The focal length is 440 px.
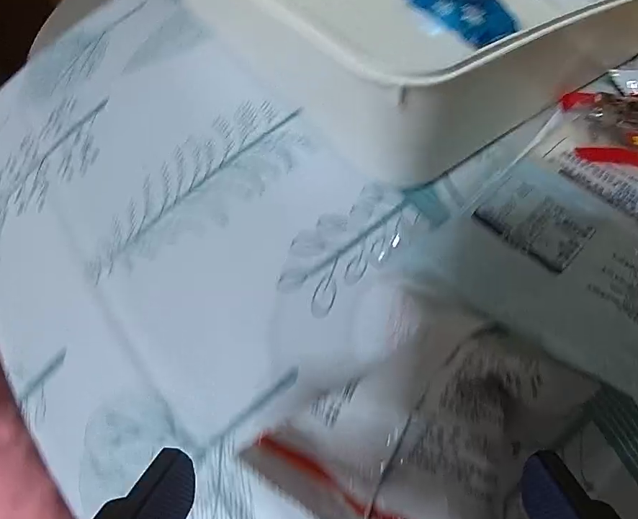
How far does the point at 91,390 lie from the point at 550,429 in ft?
0.69

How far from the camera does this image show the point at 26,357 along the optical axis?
19.9 centimetres

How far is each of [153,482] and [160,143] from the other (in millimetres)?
198

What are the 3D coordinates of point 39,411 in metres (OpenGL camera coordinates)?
(-0.146, -0.071, -0.188)

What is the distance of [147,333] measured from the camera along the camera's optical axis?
194 mm

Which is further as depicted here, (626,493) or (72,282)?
(72,282)

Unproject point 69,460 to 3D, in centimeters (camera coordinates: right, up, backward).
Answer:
(-12.5, -9.1, -17.7)

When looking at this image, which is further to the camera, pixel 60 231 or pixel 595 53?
pixel 60 231

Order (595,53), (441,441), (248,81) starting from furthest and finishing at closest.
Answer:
(248,81) > (595,53) > (441,441)

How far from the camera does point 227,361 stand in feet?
0.60

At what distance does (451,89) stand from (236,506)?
175 millimetres

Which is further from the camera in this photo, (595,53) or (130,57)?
(130,57)

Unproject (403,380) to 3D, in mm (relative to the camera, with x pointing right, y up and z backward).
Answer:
(24, -35, -124)

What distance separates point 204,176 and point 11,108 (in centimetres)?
21.5

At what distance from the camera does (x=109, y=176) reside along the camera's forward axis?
0.764 ft

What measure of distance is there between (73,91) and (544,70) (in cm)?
29.2

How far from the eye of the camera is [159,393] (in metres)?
0.18

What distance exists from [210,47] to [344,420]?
24.5 cm

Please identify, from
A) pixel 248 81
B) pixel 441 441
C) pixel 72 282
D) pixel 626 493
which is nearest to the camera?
pixel 441 441

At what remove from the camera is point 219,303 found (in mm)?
195

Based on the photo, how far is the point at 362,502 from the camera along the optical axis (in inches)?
4.72

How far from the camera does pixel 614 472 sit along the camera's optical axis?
145 millimetres

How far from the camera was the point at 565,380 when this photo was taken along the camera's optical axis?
12.1 cm
